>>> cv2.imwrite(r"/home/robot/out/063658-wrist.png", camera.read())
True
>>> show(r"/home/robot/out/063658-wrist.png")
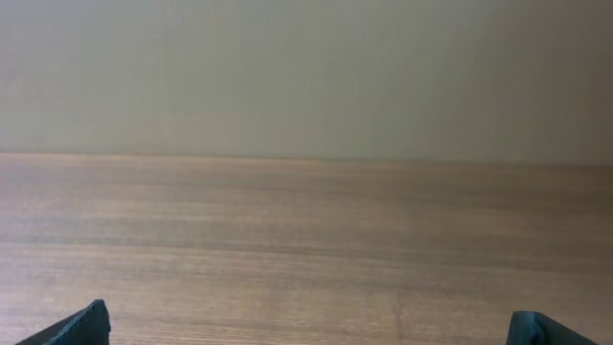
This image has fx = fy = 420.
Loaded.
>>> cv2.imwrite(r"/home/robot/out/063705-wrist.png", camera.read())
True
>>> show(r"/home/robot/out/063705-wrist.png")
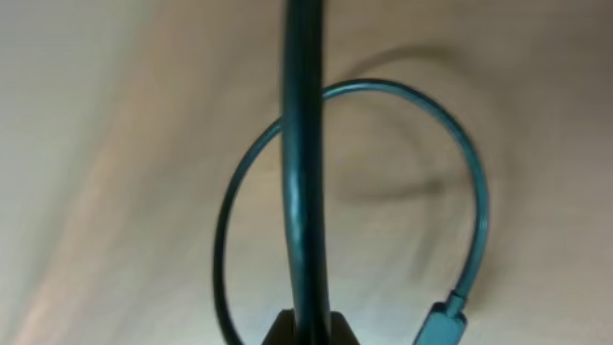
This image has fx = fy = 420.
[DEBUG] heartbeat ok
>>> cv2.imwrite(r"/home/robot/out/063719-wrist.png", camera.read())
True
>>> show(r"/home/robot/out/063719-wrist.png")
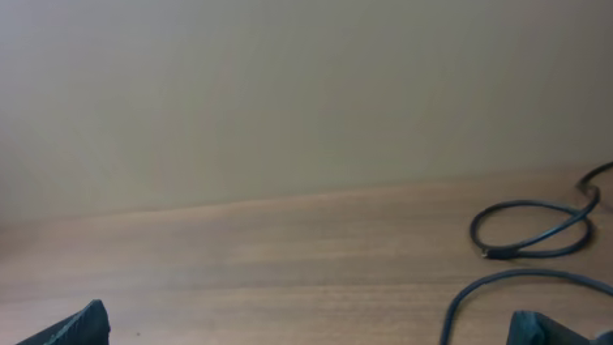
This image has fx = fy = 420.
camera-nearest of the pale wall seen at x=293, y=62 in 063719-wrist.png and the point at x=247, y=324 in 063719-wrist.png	point at x=247, y=324 in 063719-wrist.png
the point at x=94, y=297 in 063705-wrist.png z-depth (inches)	12.2
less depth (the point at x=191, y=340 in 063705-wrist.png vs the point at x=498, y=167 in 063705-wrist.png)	point at x=498, y=167 in 063705-wrist.png
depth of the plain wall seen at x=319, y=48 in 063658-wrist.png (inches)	22.5
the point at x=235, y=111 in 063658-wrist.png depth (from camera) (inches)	24.3
